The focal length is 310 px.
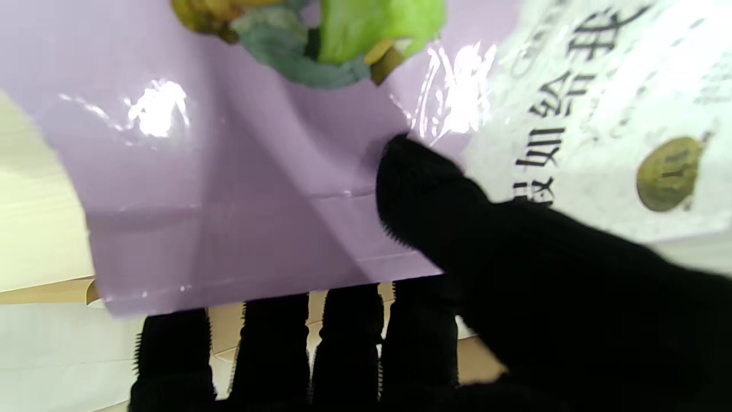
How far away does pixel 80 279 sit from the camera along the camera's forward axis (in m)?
0.389

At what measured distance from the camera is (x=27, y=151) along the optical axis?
0.378 feet

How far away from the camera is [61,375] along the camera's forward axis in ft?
1.248

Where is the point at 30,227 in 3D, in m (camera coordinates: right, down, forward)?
(-0.194, 0.013, 0.184)

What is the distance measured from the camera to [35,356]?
0.375m

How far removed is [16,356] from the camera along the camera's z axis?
0.368 m

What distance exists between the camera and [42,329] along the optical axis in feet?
1.255

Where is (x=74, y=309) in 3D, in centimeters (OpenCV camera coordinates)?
(-36.2, 13.4, 40.0)

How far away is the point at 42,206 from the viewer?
0.161 metres

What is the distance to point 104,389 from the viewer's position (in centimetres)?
39.2

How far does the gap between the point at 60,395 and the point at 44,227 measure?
1.104 ft

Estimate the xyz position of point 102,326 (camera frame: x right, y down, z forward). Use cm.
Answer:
(-33.1, 15.9, 40.7)

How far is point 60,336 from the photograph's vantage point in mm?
389
